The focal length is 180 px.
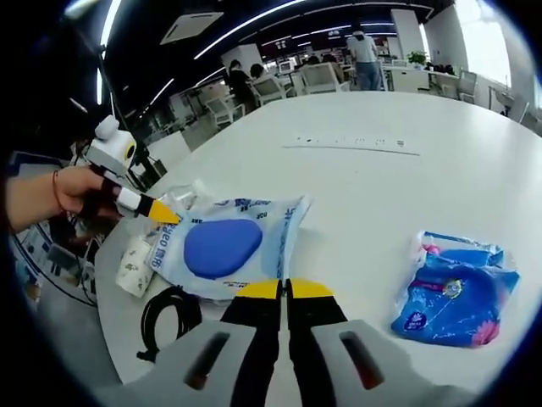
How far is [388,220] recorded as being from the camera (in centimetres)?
17.2

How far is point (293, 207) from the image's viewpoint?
0.180 meters

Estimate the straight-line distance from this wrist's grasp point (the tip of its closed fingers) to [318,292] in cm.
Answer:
4.4

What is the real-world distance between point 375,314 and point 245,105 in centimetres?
343.1

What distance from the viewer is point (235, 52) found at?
3.805 meters

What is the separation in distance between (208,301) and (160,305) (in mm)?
80

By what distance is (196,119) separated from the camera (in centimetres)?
463.2

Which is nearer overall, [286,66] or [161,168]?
[161,168]

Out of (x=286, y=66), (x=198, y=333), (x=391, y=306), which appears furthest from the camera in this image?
(x=286, y=66)

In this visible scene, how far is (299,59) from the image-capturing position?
2.557 meters

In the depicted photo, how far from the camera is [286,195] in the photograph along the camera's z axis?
0.260m

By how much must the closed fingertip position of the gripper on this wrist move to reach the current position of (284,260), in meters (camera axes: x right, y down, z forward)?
(-0.007, -0.006, 0.008)

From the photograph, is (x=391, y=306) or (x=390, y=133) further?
(x=390, y=133)

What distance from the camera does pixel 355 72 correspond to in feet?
6.325

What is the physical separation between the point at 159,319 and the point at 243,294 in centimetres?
18.1

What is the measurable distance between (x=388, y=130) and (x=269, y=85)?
2.615 m

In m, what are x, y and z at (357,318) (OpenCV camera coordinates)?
(0.064, 0.099, 0.112)

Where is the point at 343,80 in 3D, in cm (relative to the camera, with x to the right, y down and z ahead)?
(89.4, -166.1, 200.8)

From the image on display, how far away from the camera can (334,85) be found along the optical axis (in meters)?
1.880

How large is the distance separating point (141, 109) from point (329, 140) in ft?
18.677

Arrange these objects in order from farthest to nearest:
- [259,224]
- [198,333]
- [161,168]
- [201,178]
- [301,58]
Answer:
[301,58] → [161,168] → [201,178] → [259,224] → [198,333]

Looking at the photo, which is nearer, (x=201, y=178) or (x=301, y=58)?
(x=201, y=178)

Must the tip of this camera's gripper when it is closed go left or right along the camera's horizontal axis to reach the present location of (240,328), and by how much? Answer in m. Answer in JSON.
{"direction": "left", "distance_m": 0.027}

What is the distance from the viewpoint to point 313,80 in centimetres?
201.4

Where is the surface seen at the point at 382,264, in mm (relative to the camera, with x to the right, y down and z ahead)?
(96, 62, 140)

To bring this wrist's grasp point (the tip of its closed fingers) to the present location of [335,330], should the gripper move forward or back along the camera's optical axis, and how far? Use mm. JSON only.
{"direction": "back", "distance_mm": 75}

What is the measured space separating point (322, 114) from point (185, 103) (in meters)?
5.461
